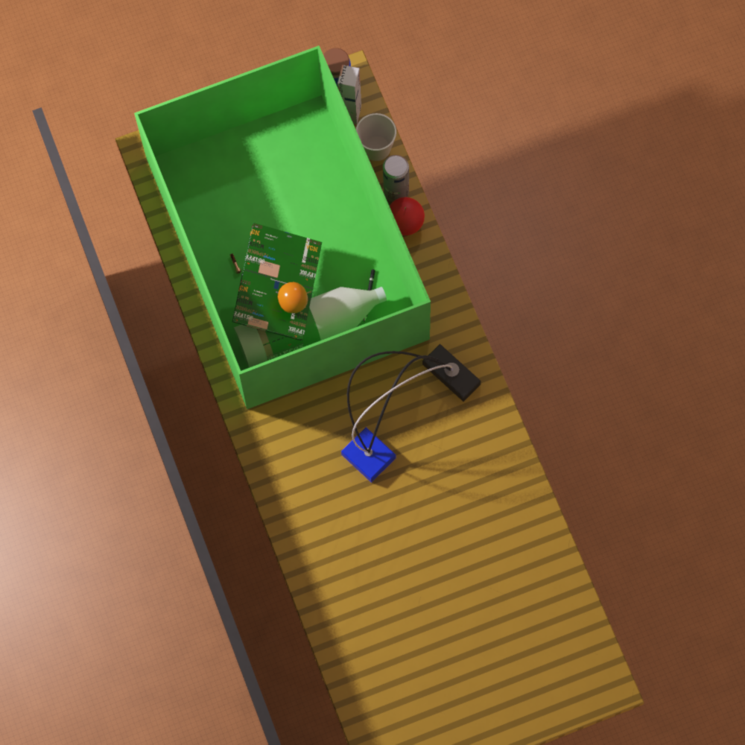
[request] 6 meters — is the can located at x=395, y=177 closer than that to the camera? Yes or no?
[reply] Yes
[request] What depth does the camera see the box located at x=350, y=91 at?
[reply] Approximately 4.62 meters
[request] Tell me how far into the scene the cup located at x=376, y=135 sits, measured from the camera.
[reply] Approximately 4.75 meters
[request] What distance separates the cup located at x=376, y=135 from the box located at x=350, y=91?
[reply] Approximately 0.16 meters
[request] Report the depth value at the surface at x=397, y=194.
[reply] Approximately 4.66 meters
[request] Need depth of the book located at x=269, y=274 from the camera.
[reply] Approximately 4.53 meters
[request] Depth estimate for the surface at x=305, y=158, please.
[reply] Approximately 4.74 meters
[request] How far from the camera would you say the surface at x=628, y=355 is?
[reply] Approximately 5.35 meters
